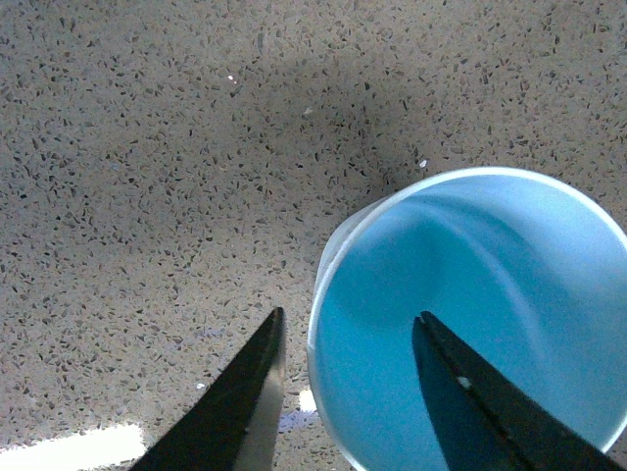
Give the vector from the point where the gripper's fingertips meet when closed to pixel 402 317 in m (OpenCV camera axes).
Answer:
(0.029, 0.011, 0.064)

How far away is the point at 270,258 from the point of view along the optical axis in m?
0.16

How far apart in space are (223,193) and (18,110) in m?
0.09

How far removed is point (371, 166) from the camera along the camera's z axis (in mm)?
161

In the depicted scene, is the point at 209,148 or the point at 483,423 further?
the point at 209,148

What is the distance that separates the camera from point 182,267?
16.0 centimetres

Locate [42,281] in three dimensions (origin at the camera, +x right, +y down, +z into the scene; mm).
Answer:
(-109, 16, 156)

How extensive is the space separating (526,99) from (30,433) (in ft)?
0.82

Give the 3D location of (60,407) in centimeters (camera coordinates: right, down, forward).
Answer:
(-10.5, 6.9, 16.1)

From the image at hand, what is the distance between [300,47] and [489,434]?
0.15m

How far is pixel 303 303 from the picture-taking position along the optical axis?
6.47 inches

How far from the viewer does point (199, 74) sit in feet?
0.51

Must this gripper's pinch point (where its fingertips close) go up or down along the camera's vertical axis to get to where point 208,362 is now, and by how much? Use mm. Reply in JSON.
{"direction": "down", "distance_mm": 30}

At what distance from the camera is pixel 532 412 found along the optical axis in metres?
0.07

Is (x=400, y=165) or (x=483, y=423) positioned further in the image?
(x=400, y=165)

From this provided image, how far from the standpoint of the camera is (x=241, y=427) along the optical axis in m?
0.06

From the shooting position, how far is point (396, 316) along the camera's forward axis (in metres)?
0.17

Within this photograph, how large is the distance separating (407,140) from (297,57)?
56 mm

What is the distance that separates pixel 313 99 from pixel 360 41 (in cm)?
3.0

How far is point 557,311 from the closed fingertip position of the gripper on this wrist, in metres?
0.06

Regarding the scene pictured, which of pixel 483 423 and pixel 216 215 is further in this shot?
pixel 216 215

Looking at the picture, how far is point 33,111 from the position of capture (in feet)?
0.50

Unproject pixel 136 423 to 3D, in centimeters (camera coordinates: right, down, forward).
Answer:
(-7.5, 7.7, 16.4)

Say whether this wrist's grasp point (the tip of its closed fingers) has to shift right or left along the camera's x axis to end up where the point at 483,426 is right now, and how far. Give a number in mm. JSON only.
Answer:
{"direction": "right", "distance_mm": 22}

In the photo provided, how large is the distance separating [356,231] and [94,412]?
0.483 ft
